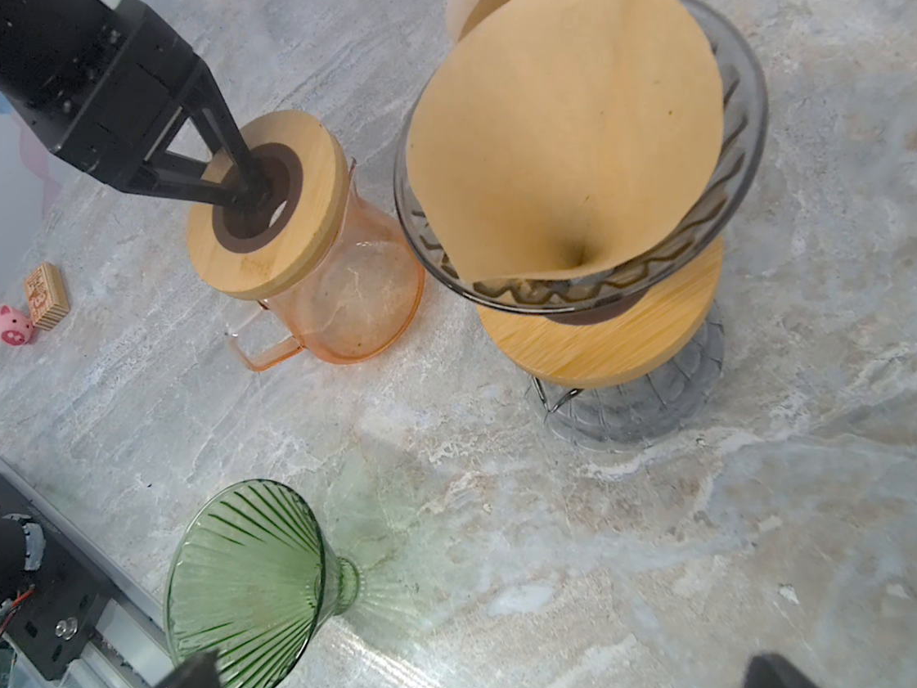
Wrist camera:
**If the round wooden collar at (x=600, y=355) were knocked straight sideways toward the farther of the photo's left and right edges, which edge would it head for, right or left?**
left

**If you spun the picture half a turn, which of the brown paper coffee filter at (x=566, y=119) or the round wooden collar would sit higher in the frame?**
the round wooden collar

